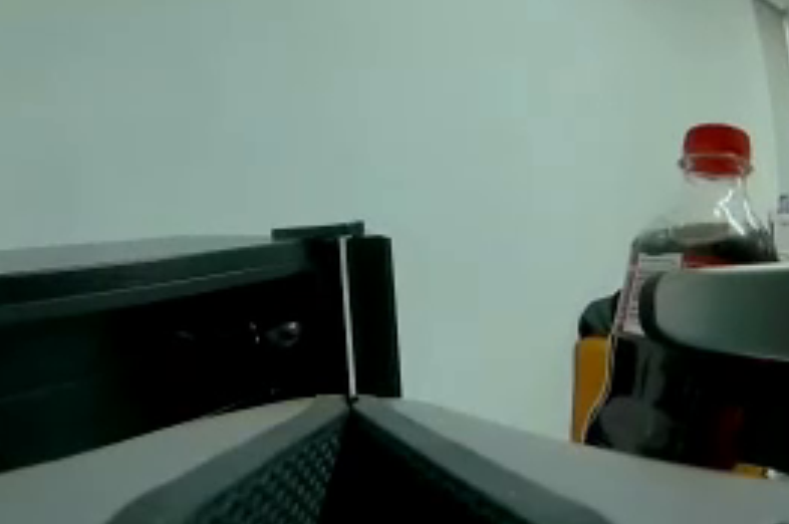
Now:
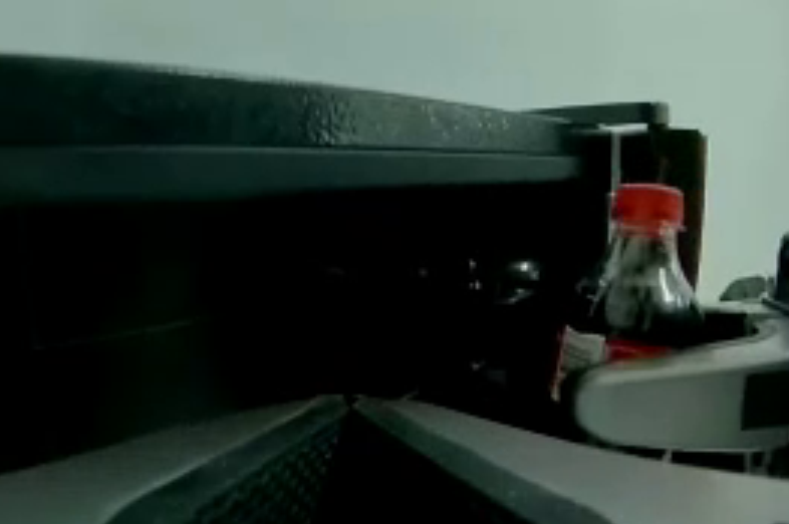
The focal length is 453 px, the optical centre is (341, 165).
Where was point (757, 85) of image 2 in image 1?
[591, 130]
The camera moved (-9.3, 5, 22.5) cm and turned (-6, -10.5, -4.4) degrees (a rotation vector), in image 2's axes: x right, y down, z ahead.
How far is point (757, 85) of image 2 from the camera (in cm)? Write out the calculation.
In image 1: (591, 130)
Lens distortion: too large to triangulate
Depth ≈ 111.8 cm
